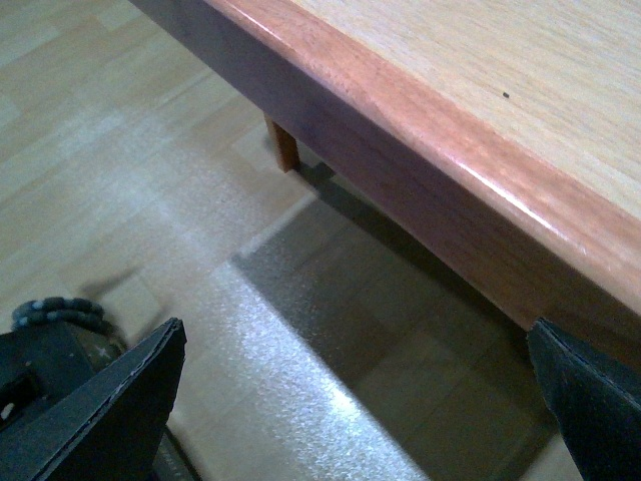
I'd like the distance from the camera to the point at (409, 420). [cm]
72.0 centimeters from the camera.
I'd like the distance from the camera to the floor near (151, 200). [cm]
99.4 centimeters from the camera.
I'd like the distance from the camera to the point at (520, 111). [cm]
14.5 centimeters from the camera.
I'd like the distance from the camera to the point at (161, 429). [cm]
8.9 centimeters from the camera.
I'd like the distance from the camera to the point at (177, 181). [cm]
101.3 centimeters from the camera.
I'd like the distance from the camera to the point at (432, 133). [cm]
11.4 centimeters from the camera.
